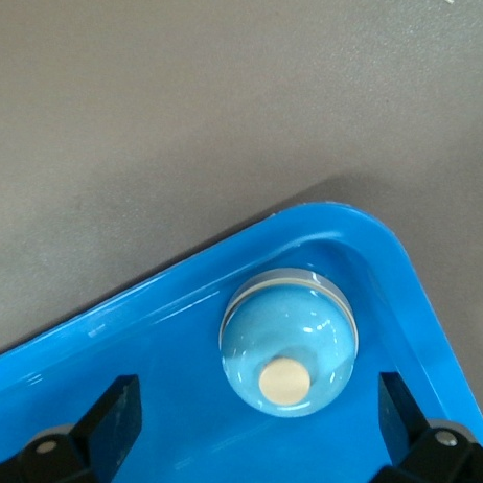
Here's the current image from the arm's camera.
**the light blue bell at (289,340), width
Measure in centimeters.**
6.1 centimeters.

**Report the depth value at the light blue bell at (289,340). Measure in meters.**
0.161 meters.

